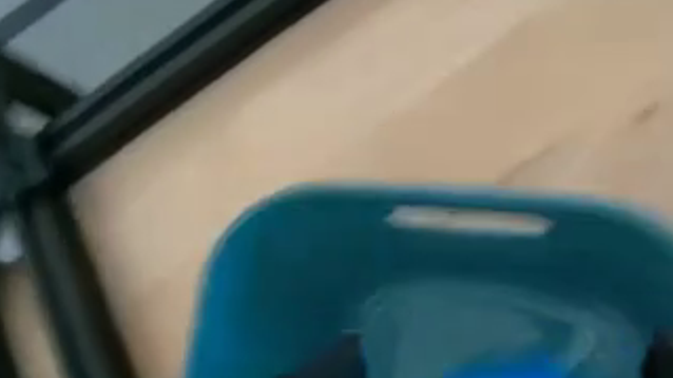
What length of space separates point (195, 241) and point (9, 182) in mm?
84

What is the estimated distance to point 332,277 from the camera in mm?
226

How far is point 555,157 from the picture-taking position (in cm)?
24.7

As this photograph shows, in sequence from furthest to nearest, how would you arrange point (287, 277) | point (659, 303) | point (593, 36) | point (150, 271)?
point (150, 271) → point (593, 36) → point (287, 277) → point (659, 303)

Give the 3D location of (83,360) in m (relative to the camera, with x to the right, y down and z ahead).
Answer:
(-0.103, 0.072, 0.298)

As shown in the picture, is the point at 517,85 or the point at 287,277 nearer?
the point at 287,277

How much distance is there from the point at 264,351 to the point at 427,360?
0.210ft

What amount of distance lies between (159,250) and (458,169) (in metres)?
0.136

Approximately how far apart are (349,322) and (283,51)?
0.126 meters

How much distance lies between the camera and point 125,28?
4.973 ft

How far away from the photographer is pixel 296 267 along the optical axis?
214mm

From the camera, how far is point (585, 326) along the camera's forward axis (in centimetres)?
22.5

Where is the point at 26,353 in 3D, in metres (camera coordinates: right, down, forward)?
(-0.138, 0.075, 0.328)

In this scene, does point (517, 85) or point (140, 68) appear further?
point (140, 68)

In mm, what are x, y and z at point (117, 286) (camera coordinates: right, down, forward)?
(-94, 43, 314)

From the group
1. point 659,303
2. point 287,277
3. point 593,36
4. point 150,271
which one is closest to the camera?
point 659,303

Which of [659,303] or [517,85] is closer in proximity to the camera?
[659,303]

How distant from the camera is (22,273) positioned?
338mm

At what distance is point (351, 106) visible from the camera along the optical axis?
28.8 centimetres

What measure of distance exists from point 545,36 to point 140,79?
6.91 inches

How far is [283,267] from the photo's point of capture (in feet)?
0.694

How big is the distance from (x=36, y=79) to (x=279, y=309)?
0.209m

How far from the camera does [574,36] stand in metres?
0.256
